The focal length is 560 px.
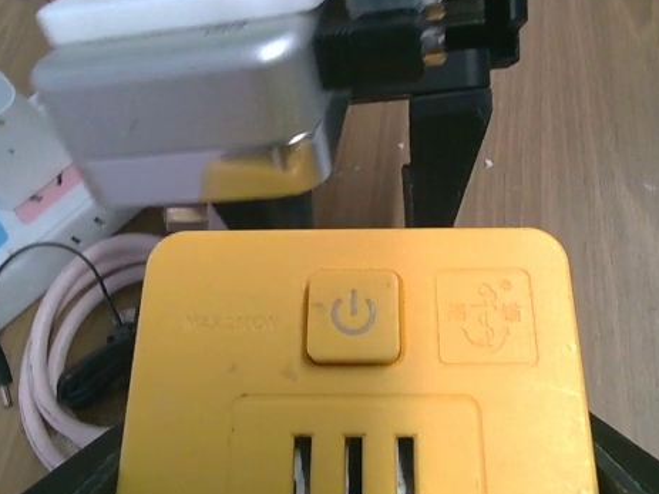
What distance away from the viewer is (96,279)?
0.845 feet

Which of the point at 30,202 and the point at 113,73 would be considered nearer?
the point at 113,73

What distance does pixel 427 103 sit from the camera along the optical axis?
5.08 inches

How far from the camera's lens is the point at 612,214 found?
0.757ft

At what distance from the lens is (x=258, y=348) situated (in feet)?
0.239

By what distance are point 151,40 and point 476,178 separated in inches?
7.62

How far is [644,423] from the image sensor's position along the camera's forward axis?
198 millimetres

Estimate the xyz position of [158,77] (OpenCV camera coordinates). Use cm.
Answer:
(-2.3, -2.3, 7.7)

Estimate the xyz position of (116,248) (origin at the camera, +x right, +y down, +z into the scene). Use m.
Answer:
(-0.097, 0.001, 0.258)

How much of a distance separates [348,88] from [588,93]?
8.47 inches

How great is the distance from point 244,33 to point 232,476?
0.057 metres

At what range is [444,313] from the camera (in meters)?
0.073

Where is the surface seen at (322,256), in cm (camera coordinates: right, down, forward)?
(-0.1, 0.1, 7.6)

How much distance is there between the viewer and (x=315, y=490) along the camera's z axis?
0.067m

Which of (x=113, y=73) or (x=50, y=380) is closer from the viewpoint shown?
(x=113, y=73)

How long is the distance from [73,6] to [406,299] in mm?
63

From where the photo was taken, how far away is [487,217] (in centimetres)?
24.1

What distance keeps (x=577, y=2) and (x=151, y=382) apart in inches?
11.55

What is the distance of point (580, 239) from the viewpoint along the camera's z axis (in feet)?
0.752

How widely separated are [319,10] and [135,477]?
67mm

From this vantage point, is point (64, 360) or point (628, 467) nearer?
point (628, 467)
